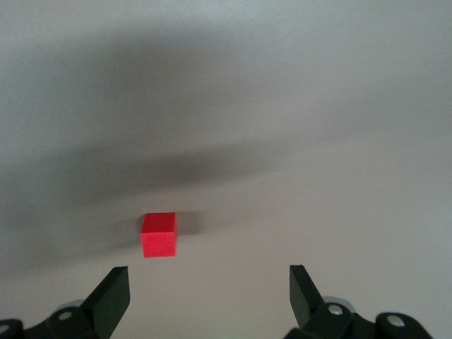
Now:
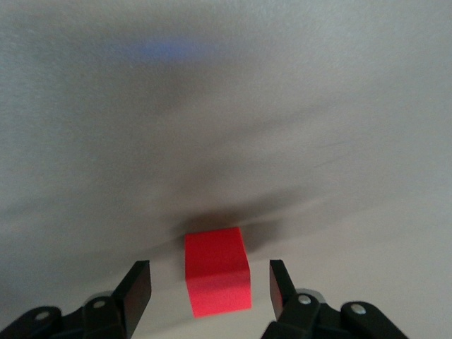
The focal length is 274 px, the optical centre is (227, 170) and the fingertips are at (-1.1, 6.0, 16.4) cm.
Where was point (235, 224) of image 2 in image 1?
[174, 210]
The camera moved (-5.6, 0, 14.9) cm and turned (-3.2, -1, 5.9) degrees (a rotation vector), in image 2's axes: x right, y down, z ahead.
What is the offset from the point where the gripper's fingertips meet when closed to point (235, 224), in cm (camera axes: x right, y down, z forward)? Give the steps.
Match in image 1: (174, 210)
Lens distortion: small
Corrected for the turn = (174, 210) rotated by (3.2, 1, -5.9) degrees = (183, 199)
Parallax in x = 183 - 235 = -52 px
Pixels from centre = 183 - 227 = -44 px
Depth = (focal length * move right - pixels from centre * move ahead) / parallax = (274 * (-5.6) - (-44) * 14.9) / (-52) = (-1534.4 - (-655.6)) / (-52) = -878.8 / (-52) = 16.9 cm
Right of the camera = (x - centre x) * depth / focal length = (235 - 227) * 16.9 / 274 = 0.5 cm
Down from the camera = (y - centre y) * depth / focal length = (224 - 170) * 16.9 / 274 = 3.3 cm
From the fingertips = (right, down, depth) - fingertips = (0.5, 3.3, 16.9) - (-1.1, 6.0, 16.4) = (1.6, -2.7, 0.5) cm
Is that point where the fingertips would close? no
